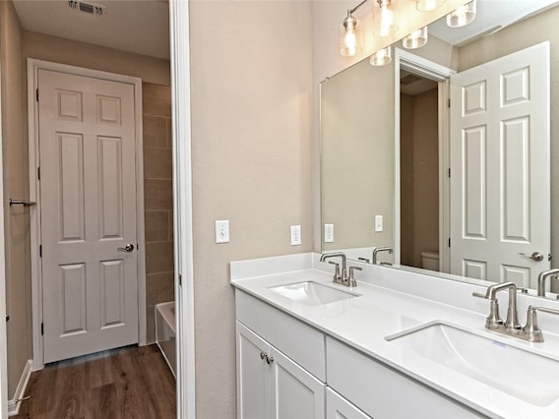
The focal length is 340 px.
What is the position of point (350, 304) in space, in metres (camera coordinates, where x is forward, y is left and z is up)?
(1.33, -0.28, -0.37)

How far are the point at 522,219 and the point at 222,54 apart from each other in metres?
1.49

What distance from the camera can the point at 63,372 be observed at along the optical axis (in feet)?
8.53

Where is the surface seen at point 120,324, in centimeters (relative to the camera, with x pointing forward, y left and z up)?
(295, 136, -99)

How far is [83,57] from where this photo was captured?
280cm

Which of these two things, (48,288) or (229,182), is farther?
(48,288)

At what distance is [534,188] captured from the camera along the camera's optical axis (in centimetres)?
108

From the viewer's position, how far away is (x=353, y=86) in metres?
1.78

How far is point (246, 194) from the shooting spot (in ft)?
5.83

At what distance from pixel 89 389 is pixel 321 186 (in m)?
2.09

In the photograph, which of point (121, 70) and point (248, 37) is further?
point (121, 70)

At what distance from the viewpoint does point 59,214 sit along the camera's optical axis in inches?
107

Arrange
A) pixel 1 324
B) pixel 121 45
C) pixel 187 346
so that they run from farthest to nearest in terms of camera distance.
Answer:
pixel 121 45, pixel 187 346, pixel 1 324

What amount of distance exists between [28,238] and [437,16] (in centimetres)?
296

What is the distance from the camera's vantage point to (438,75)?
1382 mm

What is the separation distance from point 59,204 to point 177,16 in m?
1.87

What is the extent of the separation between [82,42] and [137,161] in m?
1.02

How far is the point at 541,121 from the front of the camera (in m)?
1.07

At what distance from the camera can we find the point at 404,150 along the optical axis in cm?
156

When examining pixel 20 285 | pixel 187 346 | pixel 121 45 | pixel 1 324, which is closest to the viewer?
pixel 1 324

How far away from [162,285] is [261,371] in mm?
1871

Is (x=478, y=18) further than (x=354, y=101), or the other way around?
(x=354, y=101)

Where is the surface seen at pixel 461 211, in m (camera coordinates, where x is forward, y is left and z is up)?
(1.30, -0.70, -0.01)
